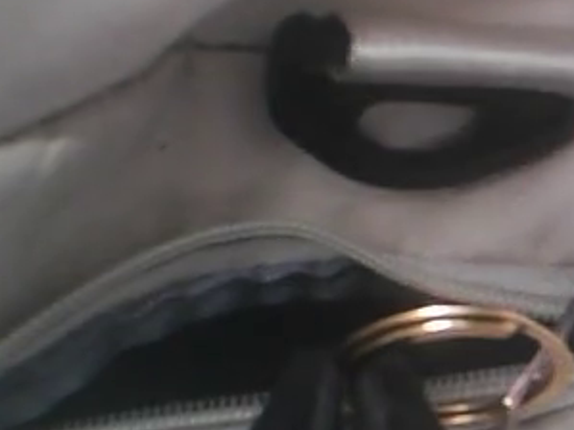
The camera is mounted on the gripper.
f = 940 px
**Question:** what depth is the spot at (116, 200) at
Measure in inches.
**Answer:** The depth is 5 in.

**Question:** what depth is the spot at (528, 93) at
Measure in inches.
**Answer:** The depth is 5 in.

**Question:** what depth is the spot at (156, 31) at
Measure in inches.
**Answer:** The depth is 4 in.

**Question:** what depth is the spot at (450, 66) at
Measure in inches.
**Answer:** The depth is 5 in.

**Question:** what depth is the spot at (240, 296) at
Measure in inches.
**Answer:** The depth is 5 in.

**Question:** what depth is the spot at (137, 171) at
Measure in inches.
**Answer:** The depth is 5 in.

